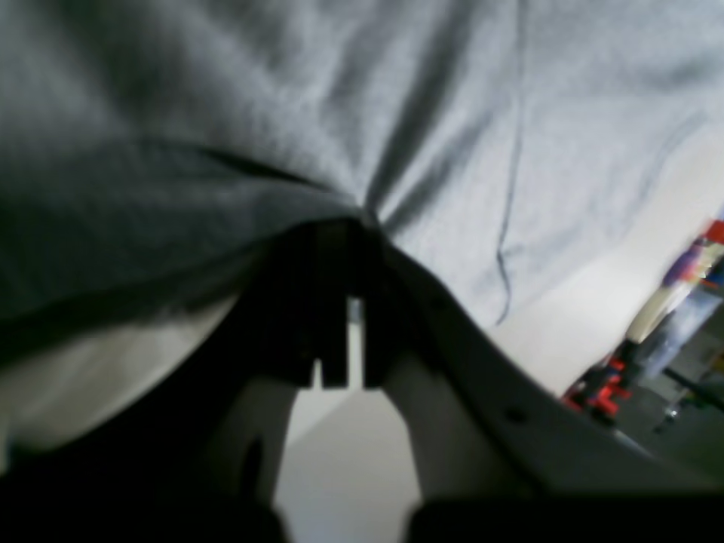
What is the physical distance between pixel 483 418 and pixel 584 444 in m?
0.01

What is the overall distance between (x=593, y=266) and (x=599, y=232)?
55 millimetres

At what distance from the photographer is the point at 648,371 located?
0.76 metres

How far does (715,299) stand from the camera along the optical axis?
0.82m

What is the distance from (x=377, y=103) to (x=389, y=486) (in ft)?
0.93

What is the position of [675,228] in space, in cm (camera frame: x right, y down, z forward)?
(37.4, -5.1, 50.3)

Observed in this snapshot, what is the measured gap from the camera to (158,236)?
8.8 centimetres

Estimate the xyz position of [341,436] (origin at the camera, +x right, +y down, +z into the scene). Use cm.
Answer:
(-1.0, 8.2, 20.5)

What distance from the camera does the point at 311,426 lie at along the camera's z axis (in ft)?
0.56

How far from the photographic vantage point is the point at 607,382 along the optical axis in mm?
657

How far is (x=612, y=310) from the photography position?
51.8cm

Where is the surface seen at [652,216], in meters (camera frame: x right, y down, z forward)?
(0.274, -0.052, 0.397)

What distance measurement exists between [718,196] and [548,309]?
0.42 m

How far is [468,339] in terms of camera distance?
0.239 feet

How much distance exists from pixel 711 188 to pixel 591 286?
270mm

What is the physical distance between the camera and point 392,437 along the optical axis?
0.849 feet

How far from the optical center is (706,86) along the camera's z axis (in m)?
0.29
